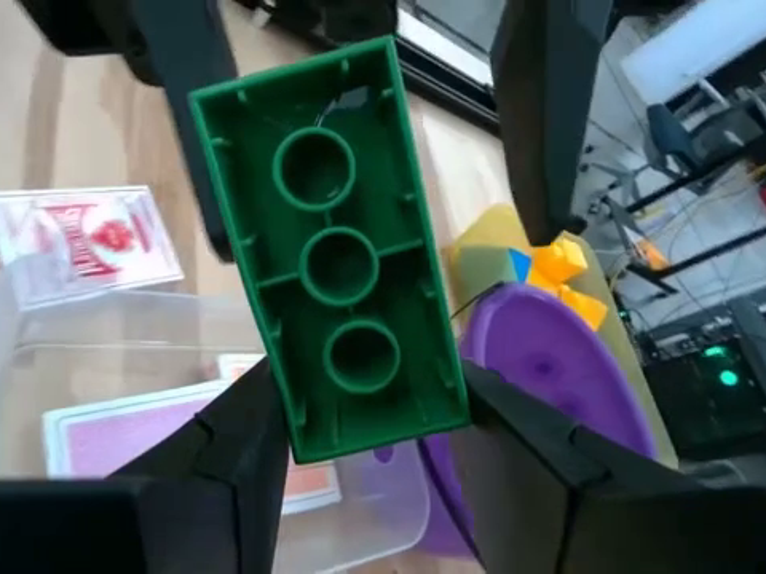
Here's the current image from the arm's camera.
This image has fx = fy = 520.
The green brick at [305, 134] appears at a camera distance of 3 inches.
